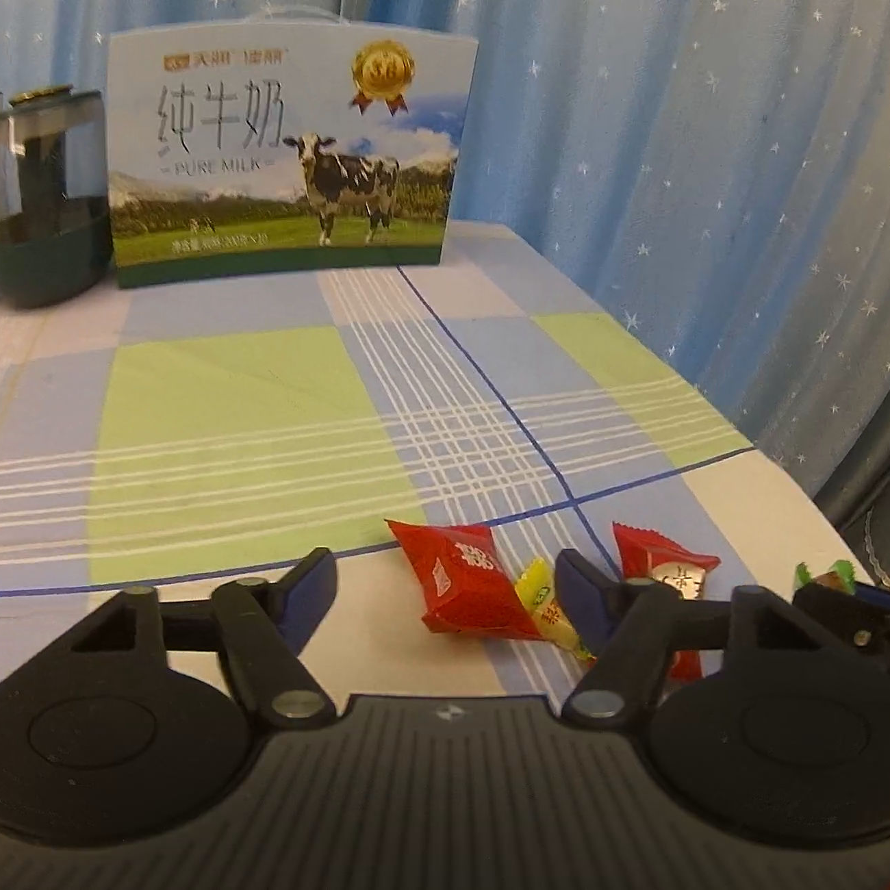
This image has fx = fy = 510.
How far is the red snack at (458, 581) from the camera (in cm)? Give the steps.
True size ≈ 2.9 cm
Edges: (425, 598), (499, 562)
Apparent size = sqrt((499 - 425)^2 + (598 - 562)^2) = 82 px
Depth = focal length * true size / apparent size = 510 * 2.9 / 82 = 18.0 cm
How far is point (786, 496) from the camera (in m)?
0.273
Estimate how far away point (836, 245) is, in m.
0.645
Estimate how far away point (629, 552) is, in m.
0.190
